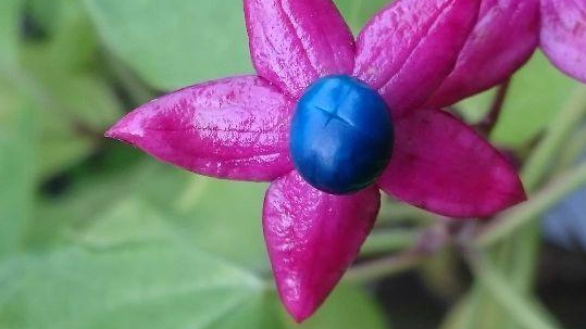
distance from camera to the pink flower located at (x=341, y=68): 8.5 centimetres
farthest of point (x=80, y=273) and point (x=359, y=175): point (x=80, y=273)
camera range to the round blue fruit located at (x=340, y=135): 7.8 centimetres
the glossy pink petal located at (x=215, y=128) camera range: 8.6 centimetres
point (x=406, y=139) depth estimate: 8.5 centimetres
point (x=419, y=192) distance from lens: 8.5 centimetres
